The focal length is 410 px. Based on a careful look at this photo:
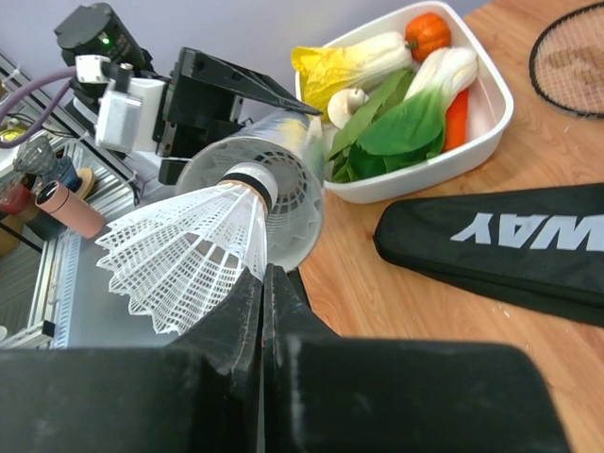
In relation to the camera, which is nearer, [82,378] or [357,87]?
[82,378]

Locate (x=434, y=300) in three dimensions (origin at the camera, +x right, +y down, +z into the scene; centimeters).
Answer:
(16.0, 9.0, 51.0)

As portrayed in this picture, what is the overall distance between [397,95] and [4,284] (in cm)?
278.9

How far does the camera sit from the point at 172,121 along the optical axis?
32.6 cm

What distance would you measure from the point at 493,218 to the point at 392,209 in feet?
0.410

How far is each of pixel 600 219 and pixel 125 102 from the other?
501 millimetres

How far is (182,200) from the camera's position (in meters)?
0.149

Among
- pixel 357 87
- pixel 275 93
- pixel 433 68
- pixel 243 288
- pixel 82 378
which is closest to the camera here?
pixel 82 378

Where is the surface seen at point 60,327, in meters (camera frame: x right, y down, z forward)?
(-0.471, 0.197, 0.747)

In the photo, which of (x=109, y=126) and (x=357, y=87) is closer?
(x=109, y=126)

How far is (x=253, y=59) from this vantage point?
2.531 feet

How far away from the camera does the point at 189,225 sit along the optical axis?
0.145 metres

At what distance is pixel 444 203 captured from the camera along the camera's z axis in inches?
21.97

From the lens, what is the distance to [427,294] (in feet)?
1.695

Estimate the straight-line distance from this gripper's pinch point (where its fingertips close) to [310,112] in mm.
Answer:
236

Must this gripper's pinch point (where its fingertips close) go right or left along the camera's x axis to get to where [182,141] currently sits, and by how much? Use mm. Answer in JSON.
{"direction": "left", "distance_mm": 86}

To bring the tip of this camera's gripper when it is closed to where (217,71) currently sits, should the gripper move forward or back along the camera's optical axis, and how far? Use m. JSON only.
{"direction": "forward", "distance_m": 0.173}

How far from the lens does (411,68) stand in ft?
2.313

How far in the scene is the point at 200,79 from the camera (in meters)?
0.315

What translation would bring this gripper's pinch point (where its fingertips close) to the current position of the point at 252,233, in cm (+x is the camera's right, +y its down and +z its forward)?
(0.1, -1.4, 0.3)

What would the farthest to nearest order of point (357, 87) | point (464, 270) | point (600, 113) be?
1. point (357, 87)
2. point (600, 113)
3. point (464, 270)

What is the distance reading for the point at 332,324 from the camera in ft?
1.785

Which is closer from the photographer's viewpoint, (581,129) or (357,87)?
(581,129)

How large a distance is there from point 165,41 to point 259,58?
17.7 cm

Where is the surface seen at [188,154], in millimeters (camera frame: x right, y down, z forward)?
(-106, -67, 367)

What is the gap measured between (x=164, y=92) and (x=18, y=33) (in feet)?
1.657

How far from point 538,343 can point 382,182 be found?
0.250m
